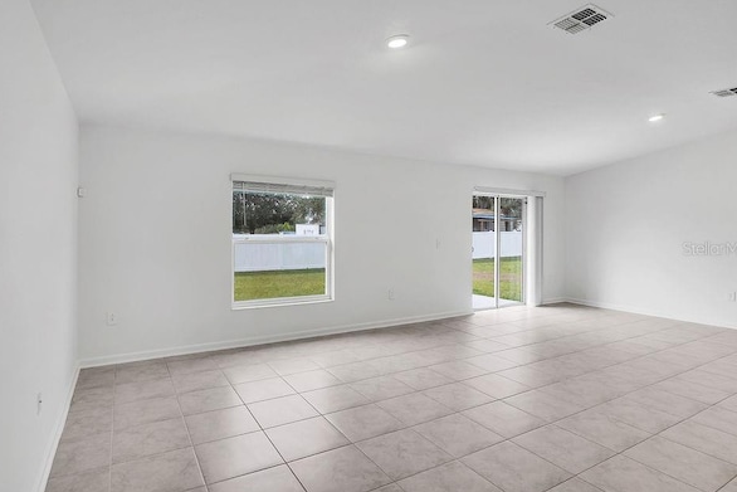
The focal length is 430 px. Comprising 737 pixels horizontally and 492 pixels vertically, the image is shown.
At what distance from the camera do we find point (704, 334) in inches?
215

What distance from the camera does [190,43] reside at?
2.56 metres

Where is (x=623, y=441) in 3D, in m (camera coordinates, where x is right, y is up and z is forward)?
(1.56, -1.20, 2.65)

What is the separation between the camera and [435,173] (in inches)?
239

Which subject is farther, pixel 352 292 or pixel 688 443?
pixel 352 292

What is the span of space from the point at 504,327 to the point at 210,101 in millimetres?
4440

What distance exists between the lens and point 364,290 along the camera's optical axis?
17.9ft

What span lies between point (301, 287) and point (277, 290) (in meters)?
0.32

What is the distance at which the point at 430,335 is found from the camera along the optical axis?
523 cm

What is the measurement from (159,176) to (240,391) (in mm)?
2271

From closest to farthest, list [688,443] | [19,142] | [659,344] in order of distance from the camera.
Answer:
1. [19,142]
2. [688,443]
3. [659,344]

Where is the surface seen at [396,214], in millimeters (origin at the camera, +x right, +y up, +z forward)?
(373, 421, 5710)

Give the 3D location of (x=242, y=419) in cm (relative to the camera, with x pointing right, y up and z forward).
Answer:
(-86, -118, 285)

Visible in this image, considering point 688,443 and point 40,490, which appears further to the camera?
point 688,443

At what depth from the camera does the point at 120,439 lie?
2536mm

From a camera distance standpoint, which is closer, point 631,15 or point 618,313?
point 631,15

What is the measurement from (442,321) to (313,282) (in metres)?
1.98

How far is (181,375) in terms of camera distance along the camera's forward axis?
3654 millimetres

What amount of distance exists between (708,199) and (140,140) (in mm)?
7060

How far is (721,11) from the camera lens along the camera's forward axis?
9.14 feet

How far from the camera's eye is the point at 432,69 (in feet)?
11.0

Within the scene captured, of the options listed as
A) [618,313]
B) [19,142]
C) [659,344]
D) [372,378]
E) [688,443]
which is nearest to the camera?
[19,142]

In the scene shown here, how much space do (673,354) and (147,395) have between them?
200 inches
